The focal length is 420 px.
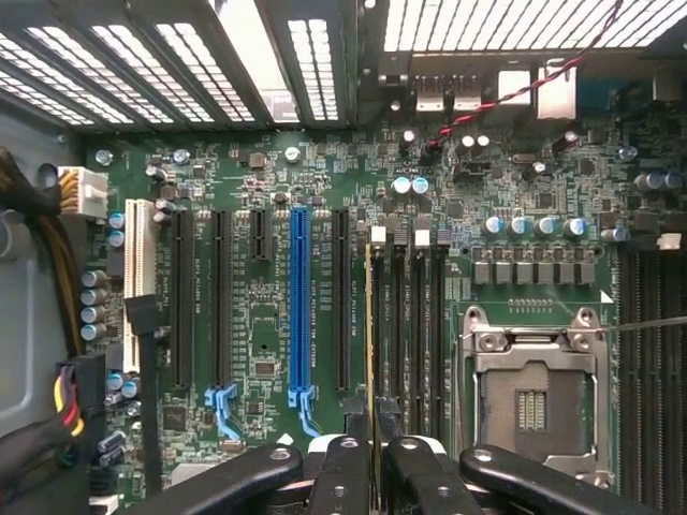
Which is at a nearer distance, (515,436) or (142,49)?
(142,49)

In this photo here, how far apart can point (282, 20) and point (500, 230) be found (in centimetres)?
14.3

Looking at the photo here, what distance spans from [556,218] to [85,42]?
213 millimetres

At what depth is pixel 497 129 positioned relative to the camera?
0.706ft

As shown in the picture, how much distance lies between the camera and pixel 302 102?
7.26 inches

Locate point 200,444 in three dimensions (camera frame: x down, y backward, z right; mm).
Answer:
(94, -218, -74)

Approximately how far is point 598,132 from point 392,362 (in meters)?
0.157

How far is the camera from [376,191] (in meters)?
0.217

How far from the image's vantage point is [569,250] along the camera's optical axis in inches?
8.36

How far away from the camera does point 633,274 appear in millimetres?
208

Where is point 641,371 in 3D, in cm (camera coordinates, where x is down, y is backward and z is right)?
(5.4, -20.8, 14.9)

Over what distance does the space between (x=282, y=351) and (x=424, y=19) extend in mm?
161

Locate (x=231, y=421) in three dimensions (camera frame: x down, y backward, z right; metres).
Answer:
(0.082, -0.218, -0.057)

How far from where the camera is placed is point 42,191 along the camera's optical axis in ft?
0.565

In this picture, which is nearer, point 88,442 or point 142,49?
point 142,49

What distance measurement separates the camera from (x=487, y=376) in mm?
210

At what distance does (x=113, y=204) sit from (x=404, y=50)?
0.540ft

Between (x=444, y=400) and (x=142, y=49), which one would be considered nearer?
(x=142, y=49)

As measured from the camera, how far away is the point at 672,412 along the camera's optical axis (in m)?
0.206

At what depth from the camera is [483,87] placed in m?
0.202

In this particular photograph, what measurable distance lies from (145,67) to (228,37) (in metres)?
0.039
